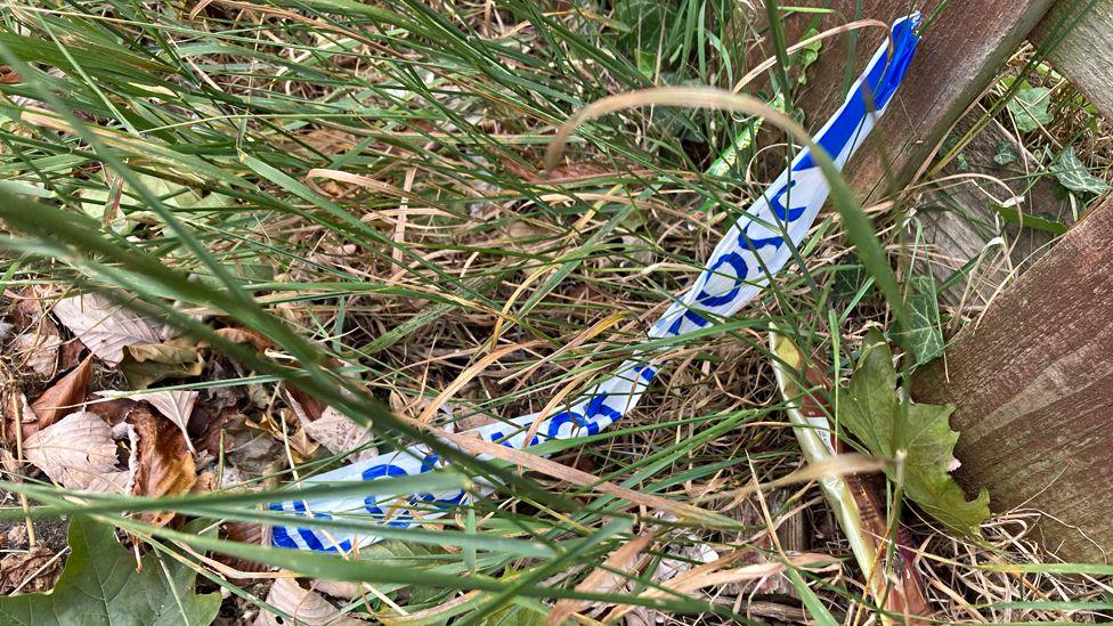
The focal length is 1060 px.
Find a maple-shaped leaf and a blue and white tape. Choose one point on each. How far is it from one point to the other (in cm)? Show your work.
Maple-shaped leaf: pixel (908, 438), depth ≈ 72.0 cm
Blue and white tape: pixel (681, 318), depth ≈ 76.3 cm
Gap in the image plane ≈ 17.0 cm
Depth gap = 76.3 − 72.0 = 4.3 cm
Distance = √(gap in the image plane² + depth gap²) = √(17.0² + 4.3²) = 17.5 cm
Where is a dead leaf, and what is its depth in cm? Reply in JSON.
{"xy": [161, 461], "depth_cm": 78.2}
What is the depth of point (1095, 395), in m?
0.66
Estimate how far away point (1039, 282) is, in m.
0.66
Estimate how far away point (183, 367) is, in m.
0.81
